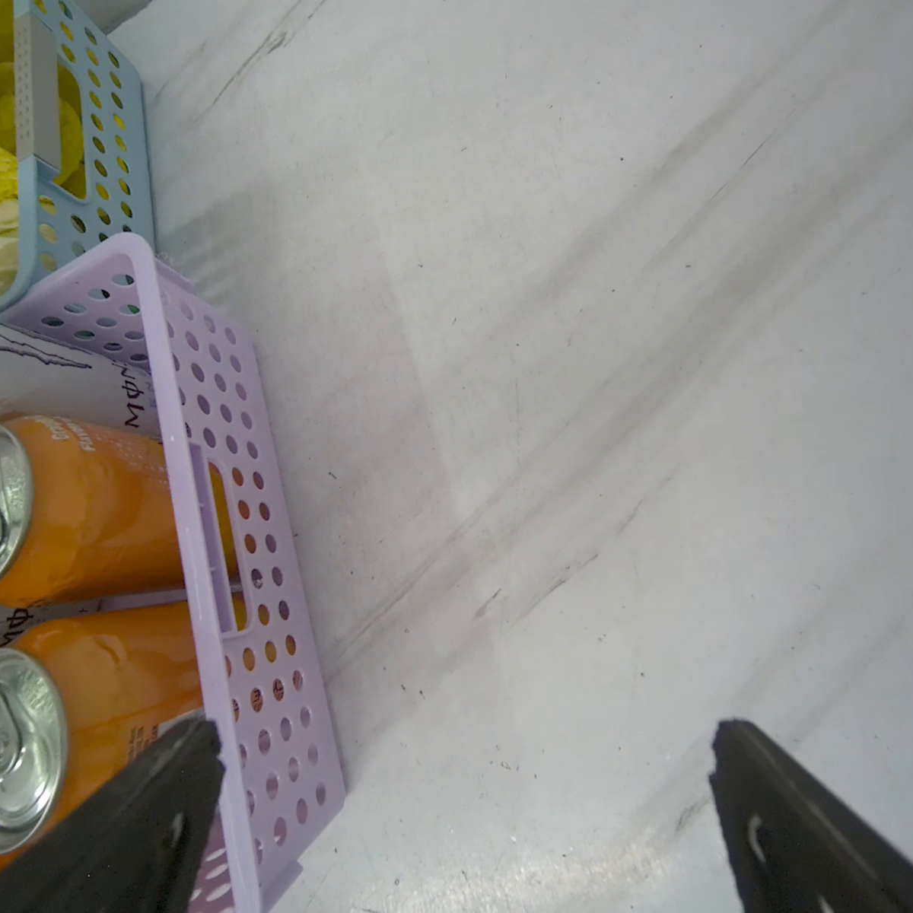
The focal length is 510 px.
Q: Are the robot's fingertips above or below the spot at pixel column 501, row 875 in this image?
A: above
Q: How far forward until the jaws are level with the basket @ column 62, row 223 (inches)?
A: 8 in
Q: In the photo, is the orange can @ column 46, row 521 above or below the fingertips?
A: above
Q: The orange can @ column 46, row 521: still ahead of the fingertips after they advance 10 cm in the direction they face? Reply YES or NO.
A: NO
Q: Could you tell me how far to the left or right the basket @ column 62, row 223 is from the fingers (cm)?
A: left by 20 cm
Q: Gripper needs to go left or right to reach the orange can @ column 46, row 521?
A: left
